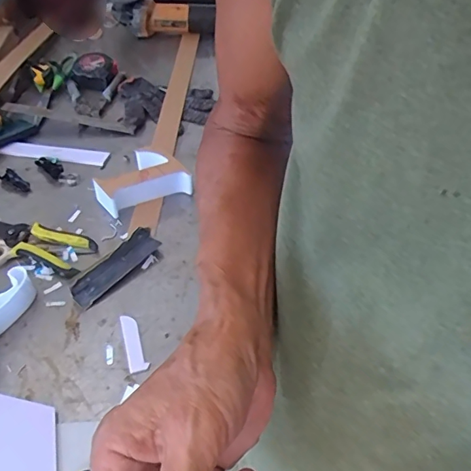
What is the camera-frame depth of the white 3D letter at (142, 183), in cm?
73.0
